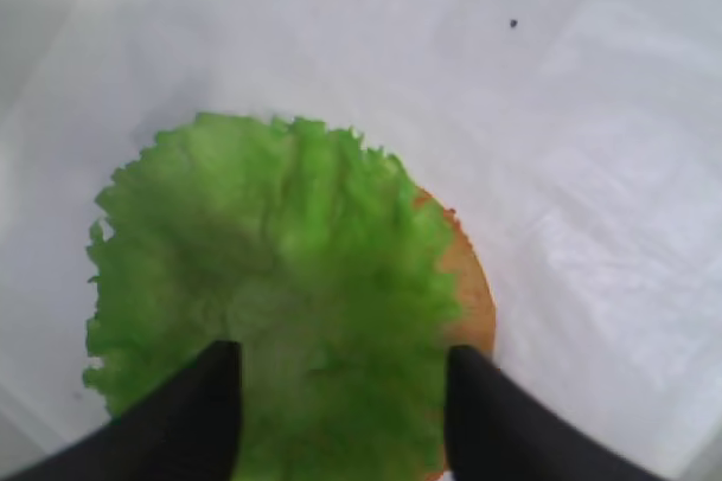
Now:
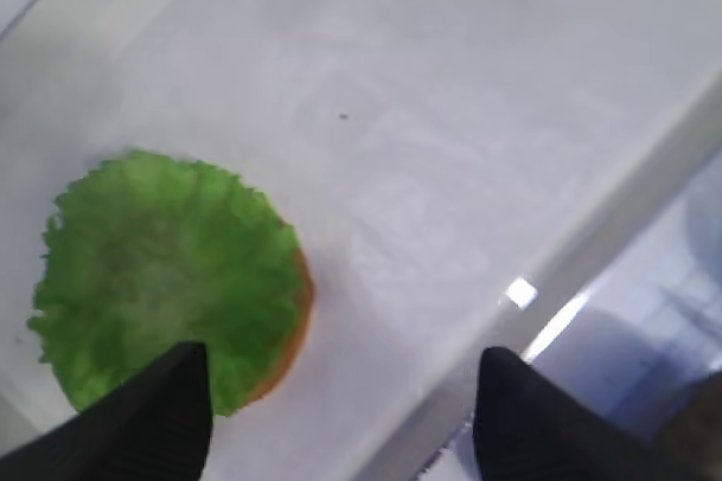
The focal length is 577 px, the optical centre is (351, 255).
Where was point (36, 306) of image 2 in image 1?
[91, 352]
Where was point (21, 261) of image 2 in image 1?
[68, 284]
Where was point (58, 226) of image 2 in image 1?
[107, 236]
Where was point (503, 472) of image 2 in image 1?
on the gripper
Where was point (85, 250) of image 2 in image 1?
[148, 269]
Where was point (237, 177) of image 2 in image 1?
[357, 137]
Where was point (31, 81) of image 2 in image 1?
[51, 26]
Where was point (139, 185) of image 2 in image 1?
[214, 165]
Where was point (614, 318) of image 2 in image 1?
out of view
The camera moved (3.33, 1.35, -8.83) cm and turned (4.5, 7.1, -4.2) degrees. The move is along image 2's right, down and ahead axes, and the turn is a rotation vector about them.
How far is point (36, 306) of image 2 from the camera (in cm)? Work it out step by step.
Match in image 1: (91, 352)
Lens distortion: small
With the camera's turn undone = (91, 352) rotated by (-4.5, -7.1, 4.2) degrees = (-15, 384)
Parallax in y = 384 - 306 = 78 px
Pixels from centre = 384 - 255 = 129 px
Depth = (focal length * move down - pixels from centre * move ahead) / parallax = (577 * 1.35 - 129 * (-8.83)) / 78 = (778.95 - (-1139.07)) / 78 = 1918.02 / 78 = 24.6 cm
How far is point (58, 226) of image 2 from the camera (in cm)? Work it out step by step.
Match in image 1: (107, 236)
Lens distortion: small
With the camera's turn undone = (107, 236) rotated by (-4.5, -7.1, 4.2) degrees = (18, 260)
Parallax in x = 18 - 58 = -40 px
Pixels from centre = 18 - 351 = -333 px
Depth = (focal length * move right - pixels from centre * move ahead) / parallax = (577 * 3.33 - (-333) * (-8.83)) / (-40) = (1921.41 - 2940.39) / (-40) = -1018.98 / (-40) = 25.5 cm
